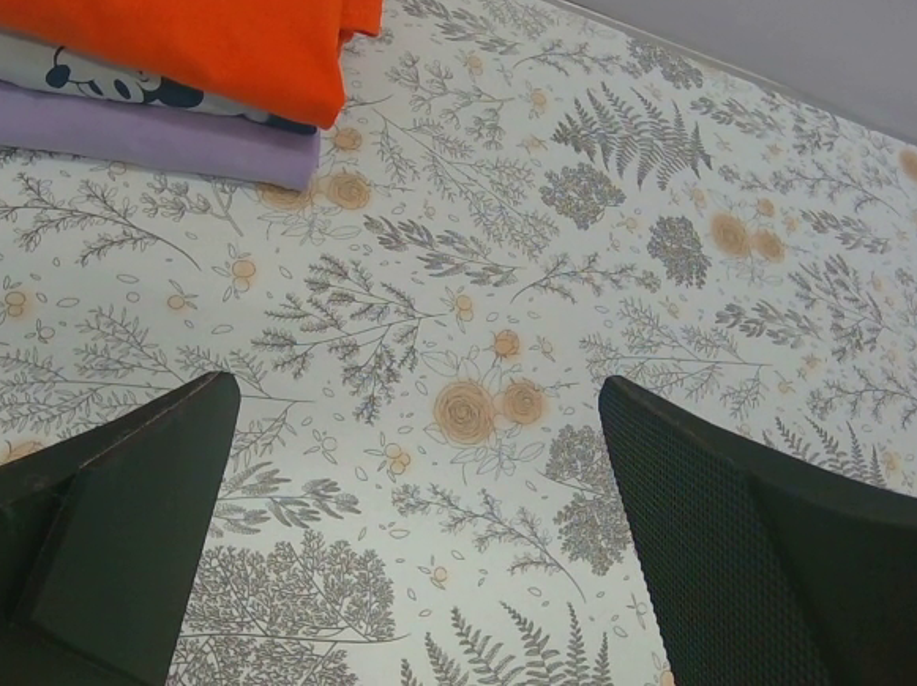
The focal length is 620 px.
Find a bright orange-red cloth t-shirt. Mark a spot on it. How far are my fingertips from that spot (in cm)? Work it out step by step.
Where the fingertips would meet: pixel (414, 388), depth: about 14.9 cm
Bright orange-red cloth t-shirt: pixel (245, 14), depth: about 32.0 cm
Forward = object depth - fingertip depth = 32.0 - 14.9 = 17.1 cm
Right of the fingertips: about -9.0 cm
Down from the fingertips: about -17.3 cm
Straight-line distance = sqrt(forward^2 + right^2 + down^2) = sqrt(17.1^2 + (-9.0)^2 + (-17.3)^2) = 25.9 cm
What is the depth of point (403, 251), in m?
0.40
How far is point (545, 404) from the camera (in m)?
0.40
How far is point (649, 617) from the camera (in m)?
0.37
